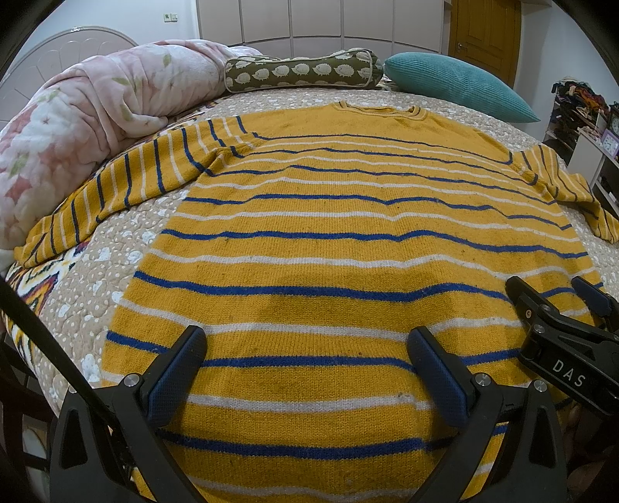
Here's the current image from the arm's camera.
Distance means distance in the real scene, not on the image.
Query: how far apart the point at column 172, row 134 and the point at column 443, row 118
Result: about 15.8 in
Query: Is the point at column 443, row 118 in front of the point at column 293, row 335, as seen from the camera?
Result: nope
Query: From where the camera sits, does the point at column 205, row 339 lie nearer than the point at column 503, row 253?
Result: yep
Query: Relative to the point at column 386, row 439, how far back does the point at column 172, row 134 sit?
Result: about 6.8 in
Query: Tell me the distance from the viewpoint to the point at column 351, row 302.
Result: about 4.5 in
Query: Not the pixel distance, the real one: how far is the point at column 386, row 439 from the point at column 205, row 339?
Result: about 3.5 in
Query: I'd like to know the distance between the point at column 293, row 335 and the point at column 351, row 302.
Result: about 1.3 in
